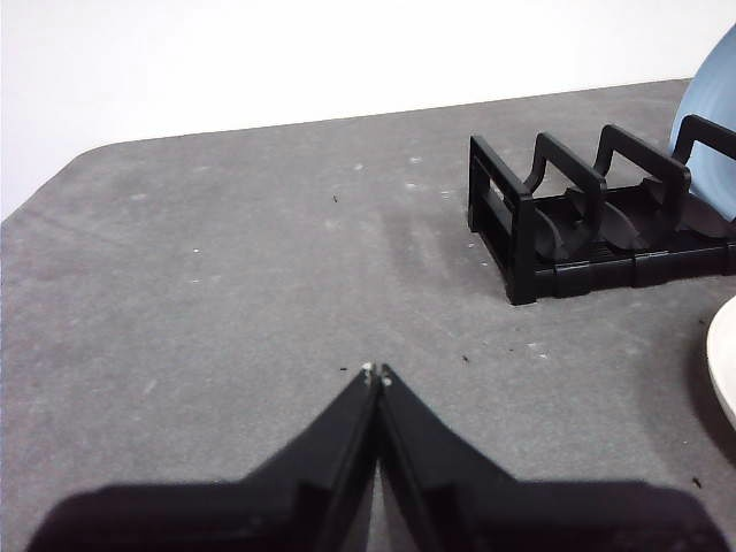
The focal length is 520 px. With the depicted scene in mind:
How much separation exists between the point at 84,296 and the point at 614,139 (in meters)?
0.414

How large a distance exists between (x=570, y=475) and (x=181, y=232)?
374mm

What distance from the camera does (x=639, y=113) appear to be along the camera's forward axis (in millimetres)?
646

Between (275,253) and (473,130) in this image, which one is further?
(473,130)

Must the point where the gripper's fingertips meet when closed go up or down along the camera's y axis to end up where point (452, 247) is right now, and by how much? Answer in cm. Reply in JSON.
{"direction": "up", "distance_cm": 5.0}

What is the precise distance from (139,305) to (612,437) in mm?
314

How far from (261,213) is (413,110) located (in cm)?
33.7

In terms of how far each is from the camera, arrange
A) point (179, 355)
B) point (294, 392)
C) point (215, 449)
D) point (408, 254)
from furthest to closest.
1. point (408, 254)
2. point (179, 355)
3. point (294, 392)
4. point (215, 449)

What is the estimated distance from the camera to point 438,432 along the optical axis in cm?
9.4

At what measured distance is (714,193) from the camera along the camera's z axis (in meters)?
0.412

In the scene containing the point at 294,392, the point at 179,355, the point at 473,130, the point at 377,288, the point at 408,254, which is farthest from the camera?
the point at 473,130

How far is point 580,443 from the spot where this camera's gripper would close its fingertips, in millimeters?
160

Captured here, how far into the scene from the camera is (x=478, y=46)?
71.3 centimetres

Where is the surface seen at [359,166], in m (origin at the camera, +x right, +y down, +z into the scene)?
(-0.019, -0.122, 0.572)

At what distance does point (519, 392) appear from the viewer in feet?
0.913

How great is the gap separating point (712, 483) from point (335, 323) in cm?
21.5

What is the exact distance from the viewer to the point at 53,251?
18.08 inches

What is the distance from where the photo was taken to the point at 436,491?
0.215 feet

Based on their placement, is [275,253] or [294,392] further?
[275,253]

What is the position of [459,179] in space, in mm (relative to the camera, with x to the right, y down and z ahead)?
(82, -97, 522)

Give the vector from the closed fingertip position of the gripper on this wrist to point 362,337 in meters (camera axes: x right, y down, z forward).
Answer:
(-0.009, 0.011, 0.194)

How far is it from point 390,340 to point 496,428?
88mm

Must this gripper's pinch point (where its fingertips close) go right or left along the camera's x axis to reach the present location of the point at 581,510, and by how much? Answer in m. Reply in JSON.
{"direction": "right", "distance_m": 0.021}

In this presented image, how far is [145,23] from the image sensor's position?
66.4 cm

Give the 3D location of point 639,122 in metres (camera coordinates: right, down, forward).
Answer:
(0.310, -0.182, 0.619)

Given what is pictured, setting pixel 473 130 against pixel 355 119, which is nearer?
pixel 473 130

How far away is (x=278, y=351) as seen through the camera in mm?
322
